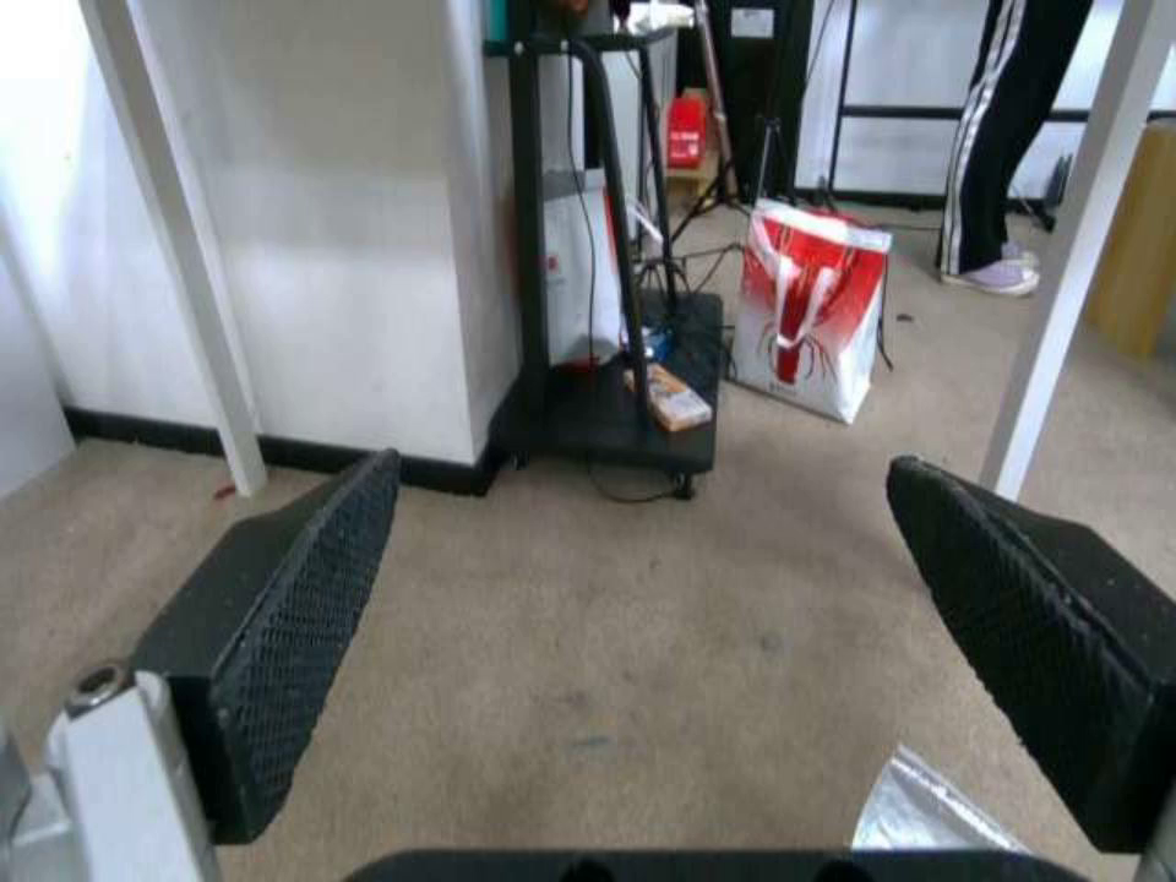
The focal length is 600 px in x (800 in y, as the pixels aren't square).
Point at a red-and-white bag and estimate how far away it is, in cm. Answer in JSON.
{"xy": [815, 267], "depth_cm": 120.5}
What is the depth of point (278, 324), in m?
1.06
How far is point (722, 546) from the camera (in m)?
0.99
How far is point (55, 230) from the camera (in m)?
1.09
